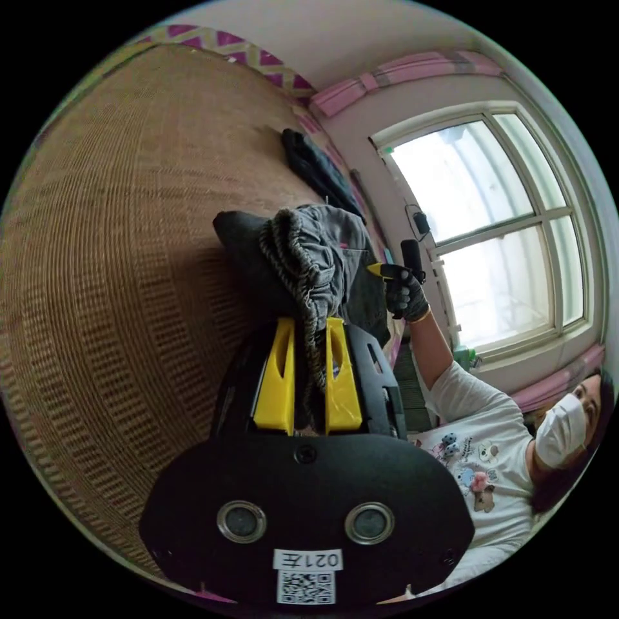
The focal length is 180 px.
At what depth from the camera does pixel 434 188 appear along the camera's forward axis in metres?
1.173

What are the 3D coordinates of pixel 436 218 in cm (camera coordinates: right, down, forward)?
(109.9, -85.4, 128.3)

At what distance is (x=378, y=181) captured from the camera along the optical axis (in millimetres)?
1209

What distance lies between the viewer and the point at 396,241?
1313 millimetres

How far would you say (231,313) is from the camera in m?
0.161

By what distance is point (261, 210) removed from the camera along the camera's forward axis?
0.235 metres

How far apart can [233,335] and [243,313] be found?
25mm

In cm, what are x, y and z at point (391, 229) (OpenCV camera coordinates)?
(62.7, -67.8, 129.9)

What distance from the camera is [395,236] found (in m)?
1.305

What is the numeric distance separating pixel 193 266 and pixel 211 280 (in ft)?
0.070

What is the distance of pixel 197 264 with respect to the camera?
0.145 meters

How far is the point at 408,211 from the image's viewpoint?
123.4 cm

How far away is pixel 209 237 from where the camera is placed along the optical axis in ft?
0.524

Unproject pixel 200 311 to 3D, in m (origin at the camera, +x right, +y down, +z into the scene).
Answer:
(-0.097, -0.002, 0.138)

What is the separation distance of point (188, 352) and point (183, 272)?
0.069 metres

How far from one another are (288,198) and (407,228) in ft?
4.356
